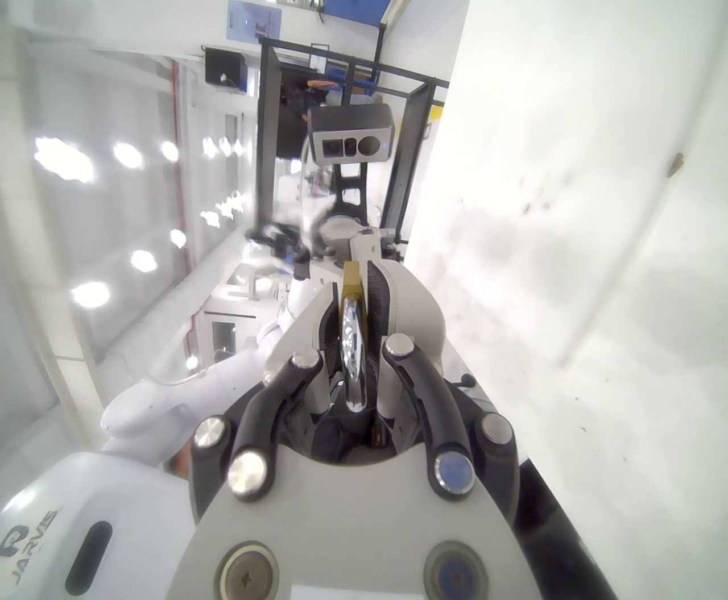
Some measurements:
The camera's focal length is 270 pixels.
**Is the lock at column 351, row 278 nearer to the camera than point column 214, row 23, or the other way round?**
the lock at column 351, row 278

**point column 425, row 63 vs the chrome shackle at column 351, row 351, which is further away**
Point column 425, row 63 is the more distant one.

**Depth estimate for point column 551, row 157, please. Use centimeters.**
It's about 24.3 cm away.

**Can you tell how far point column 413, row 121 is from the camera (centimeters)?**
Roughly 116.6 cm from the viewpoint.

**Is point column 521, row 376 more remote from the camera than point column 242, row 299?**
No

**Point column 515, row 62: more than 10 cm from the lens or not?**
Yes

